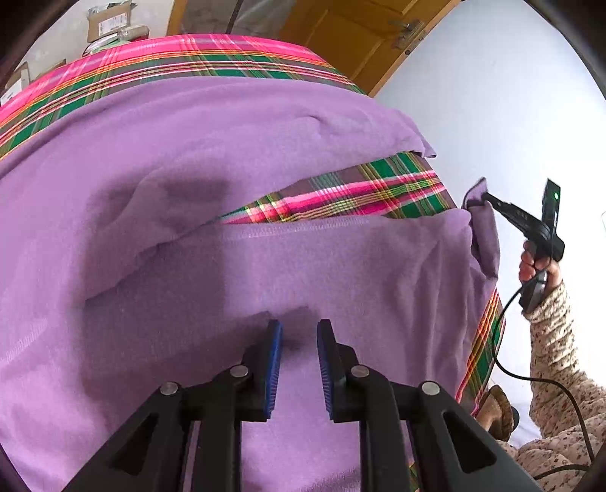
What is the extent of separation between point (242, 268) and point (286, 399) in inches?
3.23

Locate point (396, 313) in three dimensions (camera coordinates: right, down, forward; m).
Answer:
(0.076, 0.038, 0.169)

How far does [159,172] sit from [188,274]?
0.07 metres

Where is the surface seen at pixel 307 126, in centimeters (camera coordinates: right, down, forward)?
(0.7, -14.0, 20.5)

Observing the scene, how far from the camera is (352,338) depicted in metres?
0.15

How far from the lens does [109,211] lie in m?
0.11

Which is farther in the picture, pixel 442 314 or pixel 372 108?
pixel 372 108

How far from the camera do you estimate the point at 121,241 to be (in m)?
0.10

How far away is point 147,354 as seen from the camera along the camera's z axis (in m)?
0.10

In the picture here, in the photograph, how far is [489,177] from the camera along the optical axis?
74.4cm

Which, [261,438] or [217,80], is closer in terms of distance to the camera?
[261,438]

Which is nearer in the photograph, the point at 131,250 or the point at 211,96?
the point at 131,250

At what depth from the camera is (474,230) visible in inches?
11.30

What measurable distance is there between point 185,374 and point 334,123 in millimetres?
269

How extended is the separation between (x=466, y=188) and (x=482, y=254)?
87.2 centimetres

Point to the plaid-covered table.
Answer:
(159, 64)

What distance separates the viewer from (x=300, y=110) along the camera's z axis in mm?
226

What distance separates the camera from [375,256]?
0.585ft
